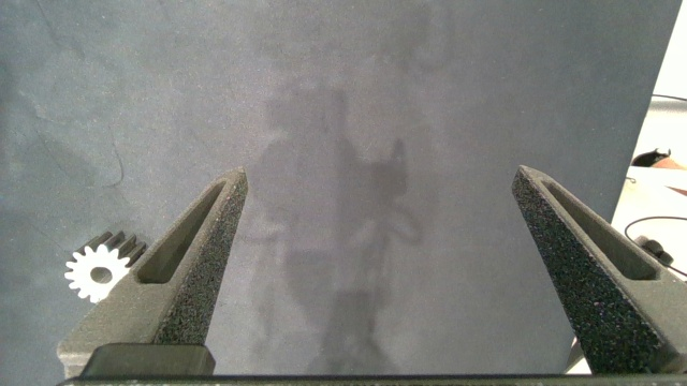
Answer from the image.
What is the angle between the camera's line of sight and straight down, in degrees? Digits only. 17
